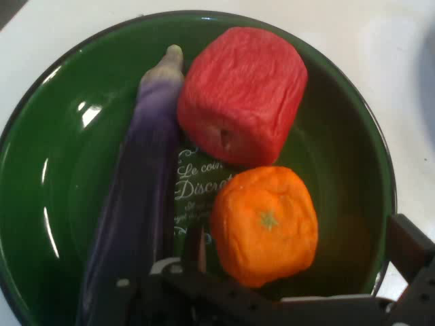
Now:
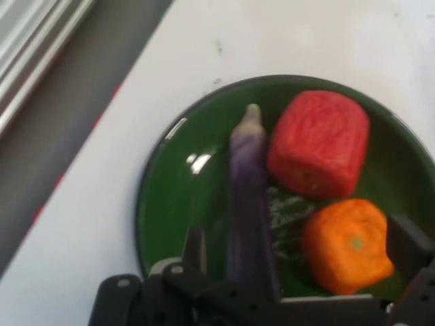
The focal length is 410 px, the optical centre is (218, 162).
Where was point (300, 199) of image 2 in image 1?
[219, 166]
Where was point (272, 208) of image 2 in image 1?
[182, 175]
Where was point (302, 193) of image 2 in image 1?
[218, 157]
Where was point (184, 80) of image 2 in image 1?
[98, 10]
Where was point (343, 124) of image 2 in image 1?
[272, 70]
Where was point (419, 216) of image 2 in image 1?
[356, 198]
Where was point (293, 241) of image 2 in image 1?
[202, 217]
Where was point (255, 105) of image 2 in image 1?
[179, 47]
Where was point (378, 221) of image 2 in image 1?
[300, 194]
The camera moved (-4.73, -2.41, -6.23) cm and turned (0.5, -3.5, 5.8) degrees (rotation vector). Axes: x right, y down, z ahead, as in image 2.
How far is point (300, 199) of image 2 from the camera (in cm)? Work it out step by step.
Same point in image 1: (219, 166)
Lens distortion: small
Without the rotation = (219, 166) rotated by (-0.5, 3.5, -5.8) degrees = (245, 168)
Shift in x = 245 - 300 = -55 px
Pixels from centre = 245 - 218 = 27 px
Depth = (focal length * move right - pixels from centre * move ahead) / shift = (410 * (-4.73) - 27 * (-6.23)) / (-55) = (-1939.3 - (-168.21)) / (-55) = -1771.09 / (-55) = 32.2 cm
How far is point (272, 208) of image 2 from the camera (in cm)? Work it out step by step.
Same point in image 1: (182, 175)
Lens distortion: small
Without the rotation = (182, 175) rotated by (-0.5, 3.5, -5.8) degrees = (209, 181)
Shift in x = 209 - 272 = -63 px
Pixels from centre = 209 - 218 = -9 px
Depth = (focal length * move right - pixels from centre * move ahead) / shift = (410 * (-4.73) - (-9) * (-6.23)) / (-63) = (-1939.3 - 56.07) / (-63) = -1995.37 / (-63) = 31.7 cm
